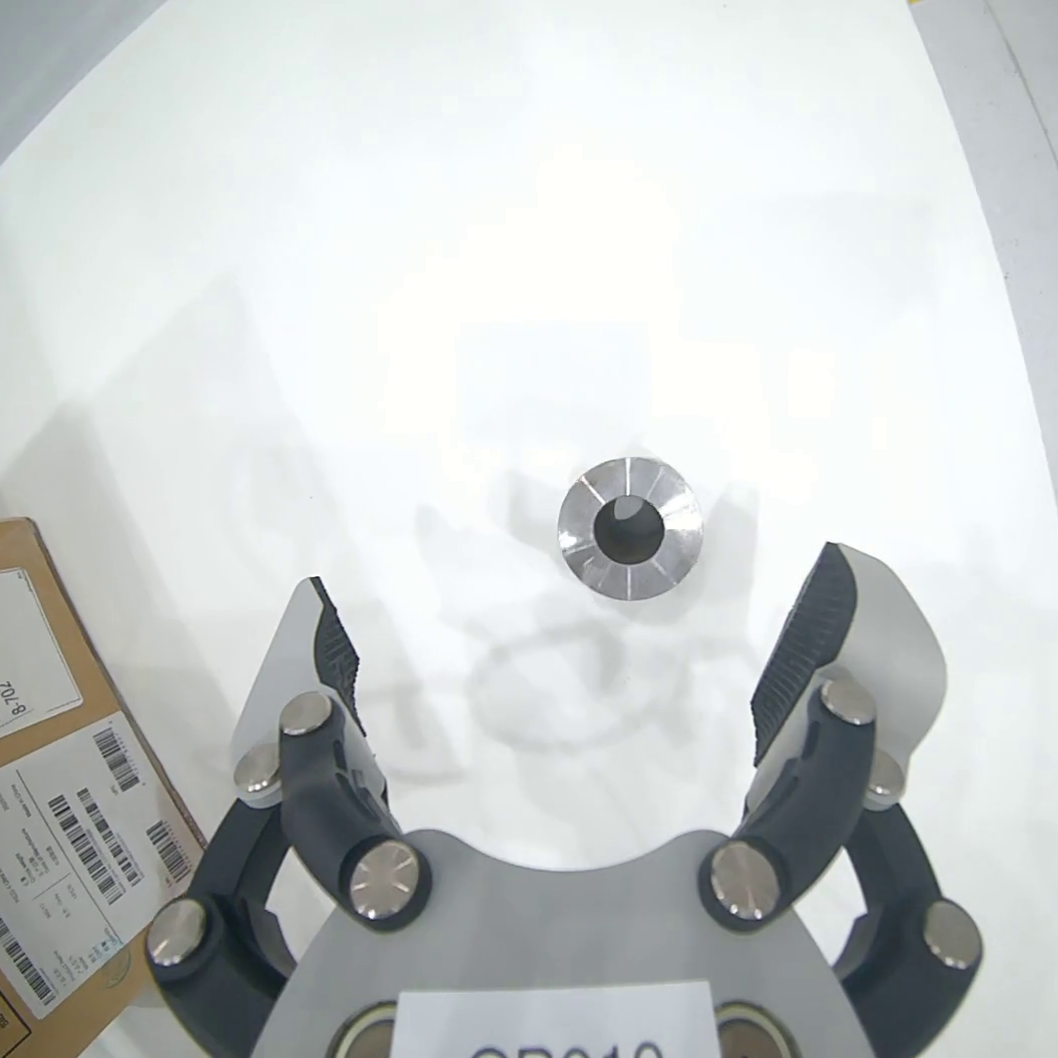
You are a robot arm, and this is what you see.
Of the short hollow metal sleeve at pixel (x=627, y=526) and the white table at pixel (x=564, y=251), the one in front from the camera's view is the short hollow metal sleeve.
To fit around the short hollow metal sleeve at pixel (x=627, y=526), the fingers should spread 38 millimetres.
